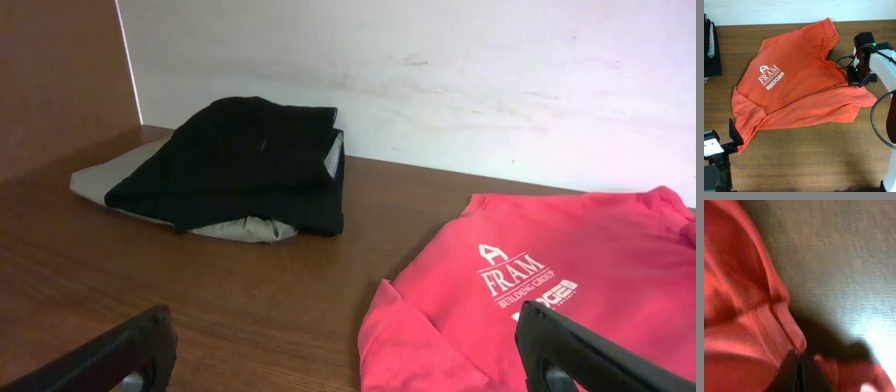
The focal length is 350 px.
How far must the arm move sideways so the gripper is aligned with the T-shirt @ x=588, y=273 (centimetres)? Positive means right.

27

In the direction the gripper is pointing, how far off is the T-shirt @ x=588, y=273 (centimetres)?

25

